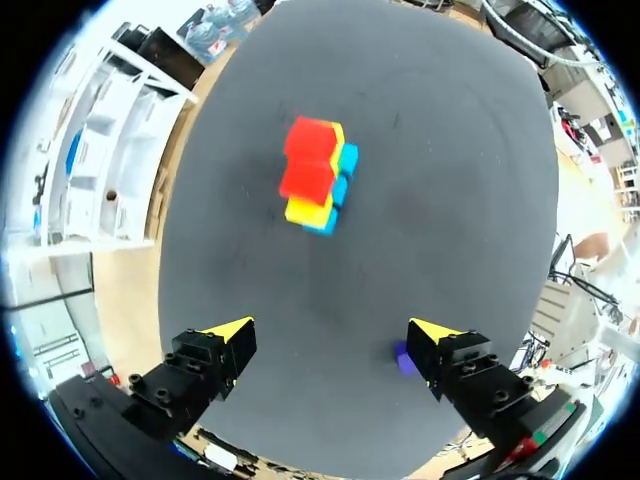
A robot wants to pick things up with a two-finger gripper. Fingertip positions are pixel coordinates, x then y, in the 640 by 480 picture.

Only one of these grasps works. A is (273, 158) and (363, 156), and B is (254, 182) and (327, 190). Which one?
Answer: A

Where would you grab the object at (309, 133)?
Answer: [[283, 166], [343, 174]]

